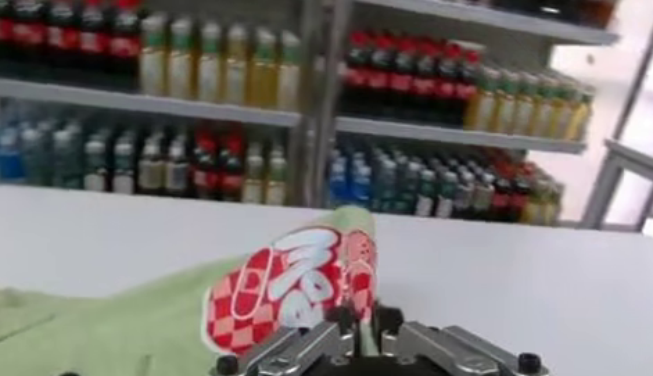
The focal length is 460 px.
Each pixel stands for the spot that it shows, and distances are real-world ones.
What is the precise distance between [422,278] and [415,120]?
3.340 feet

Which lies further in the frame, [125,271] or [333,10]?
[333,10]

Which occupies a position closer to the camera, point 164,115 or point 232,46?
point 232,46

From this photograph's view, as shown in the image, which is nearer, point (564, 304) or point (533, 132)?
point (564, 304)

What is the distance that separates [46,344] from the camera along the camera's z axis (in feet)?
0.98

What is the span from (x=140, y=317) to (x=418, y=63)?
1.19 m

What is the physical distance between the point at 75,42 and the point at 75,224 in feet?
2.94

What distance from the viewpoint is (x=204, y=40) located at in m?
1.22

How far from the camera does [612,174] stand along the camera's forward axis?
137.2 cm

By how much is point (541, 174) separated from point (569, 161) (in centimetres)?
38.9

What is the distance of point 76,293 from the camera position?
0.35m

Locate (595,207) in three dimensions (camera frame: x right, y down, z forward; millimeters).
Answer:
(859, 62, 1422)

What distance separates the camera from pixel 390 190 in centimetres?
145.5

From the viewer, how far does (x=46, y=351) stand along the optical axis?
0.964 feet

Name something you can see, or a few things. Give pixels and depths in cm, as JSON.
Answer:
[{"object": "shirt", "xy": [72, 343], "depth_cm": 30.2}]

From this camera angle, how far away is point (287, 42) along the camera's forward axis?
4.146 feet

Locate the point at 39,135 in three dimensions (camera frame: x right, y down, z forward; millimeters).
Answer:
(-755, -138, 1212)

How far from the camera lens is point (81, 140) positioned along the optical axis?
1.27 meters
